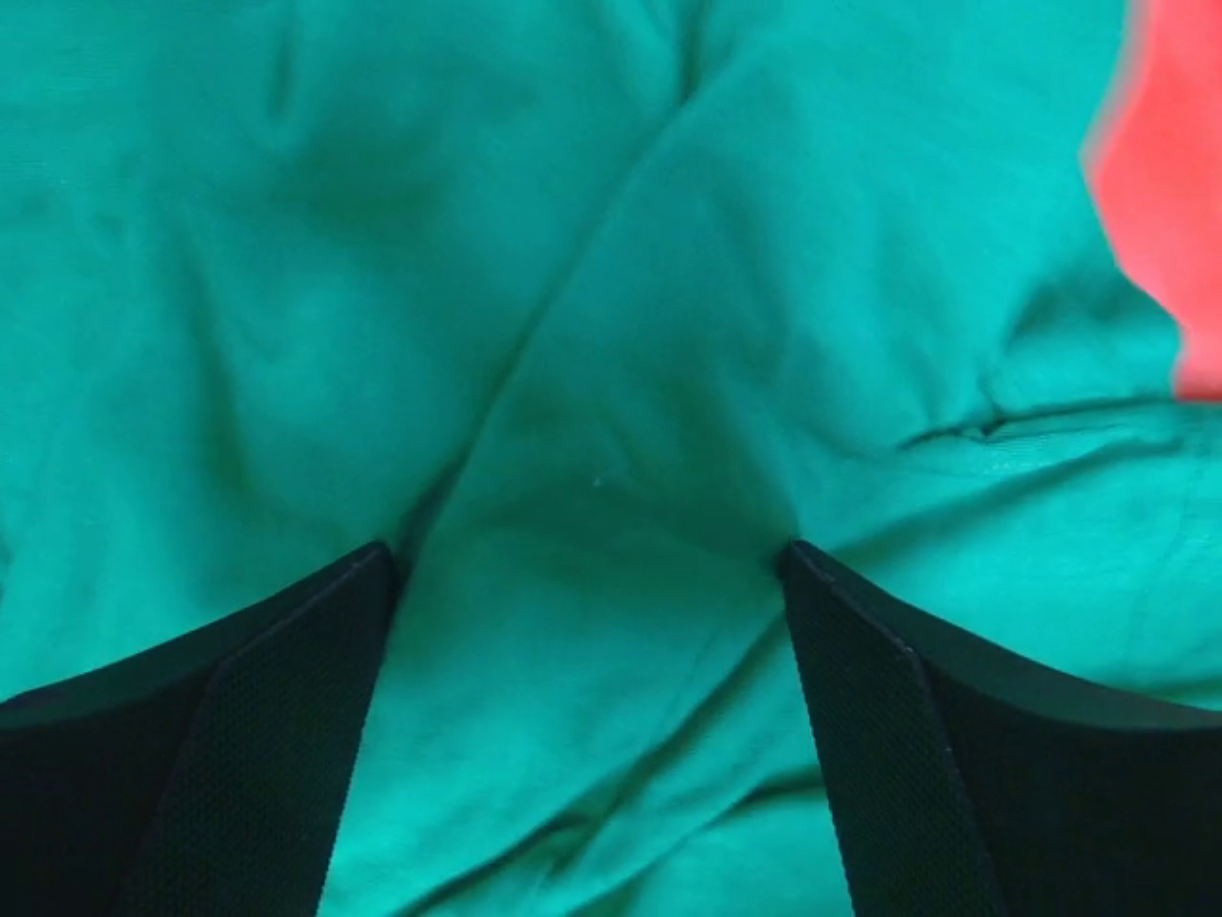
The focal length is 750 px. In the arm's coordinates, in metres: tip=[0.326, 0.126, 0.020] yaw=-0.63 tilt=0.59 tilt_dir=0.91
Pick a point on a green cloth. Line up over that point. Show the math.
Green cloth: at (592, 300)
Spot straight below the gripper: (584, 556)
Error right in the picture ≈ 0.002 m
Error up in the picture ≈ 0.051 m
Picture right, in the arm's axes = (cos(yaw), sin(yaw)) = (cos(-0.63), sin(-0.63)) = (0.808, -0.589)
Picture up, in the arm's axes = (-sin(yaw), cos(yaw)) = (0.589, 0.808)
Move = error right × picture right + error up × picture up = 0.002 × (0.808, -0.589) + 0.051 × (0.589, 0.808) = (0.032, 0.040) m
Goal = tip + move = (0.326, 0.126) + (0.032, 0.040) = (0.358, 0.166) m
Length of the move = √(0.032² + 0.040²) = 0.051 m
Already lined up (within 0.02 m)? 0.051 ≥ 0.02, so no
